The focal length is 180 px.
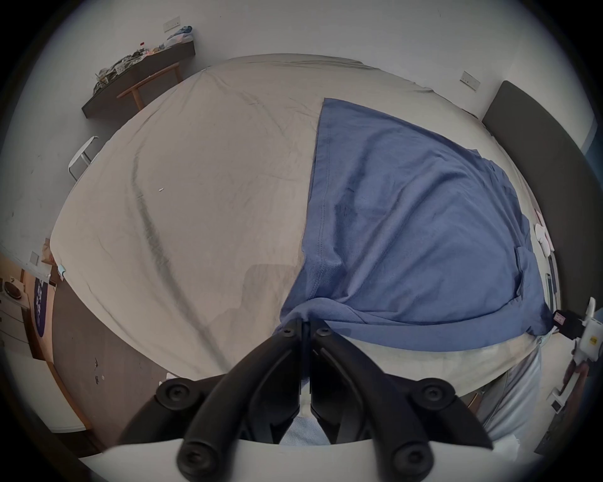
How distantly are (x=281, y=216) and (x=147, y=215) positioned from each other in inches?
7.87

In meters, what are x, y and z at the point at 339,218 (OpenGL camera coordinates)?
(0.043, 0.027, -0.202)

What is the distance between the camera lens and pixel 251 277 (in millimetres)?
171

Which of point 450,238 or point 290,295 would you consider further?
point 450,238

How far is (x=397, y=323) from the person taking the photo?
5.88 inches

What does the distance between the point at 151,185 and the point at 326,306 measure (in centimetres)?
31.4

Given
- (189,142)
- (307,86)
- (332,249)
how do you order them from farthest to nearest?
(307,86) > (189,142) > (332,249)

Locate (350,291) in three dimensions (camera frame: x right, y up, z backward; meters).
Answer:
(0.047, -0.048, -0.165)

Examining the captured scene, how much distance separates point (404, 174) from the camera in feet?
0.813

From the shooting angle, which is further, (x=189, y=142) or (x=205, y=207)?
(x=189, y=142)

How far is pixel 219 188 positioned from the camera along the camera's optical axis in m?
0.215

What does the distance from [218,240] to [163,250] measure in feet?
0.247

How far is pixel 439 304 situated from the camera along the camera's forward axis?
15.8 cm

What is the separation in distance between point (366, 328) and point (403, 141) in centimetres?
36.2

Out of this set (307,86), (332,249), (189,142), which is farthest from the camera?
(307,86)

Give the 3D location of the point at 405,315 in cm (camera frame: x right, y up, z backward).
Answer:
(10.7, -7.6, -15.4)

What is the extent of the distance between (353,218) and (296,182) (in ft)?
0.282

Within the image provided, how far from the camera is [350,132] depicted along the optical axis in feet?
0.945

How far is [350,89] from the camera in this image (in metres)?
0.417

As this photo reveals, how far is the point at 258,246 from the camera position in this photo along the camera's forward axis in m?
0.185

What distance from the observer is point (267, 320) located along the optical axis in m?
0.155

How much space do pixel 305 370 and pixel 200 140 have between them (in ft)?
1.212

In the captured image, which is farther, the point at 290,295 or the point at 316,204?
the point at 316,204
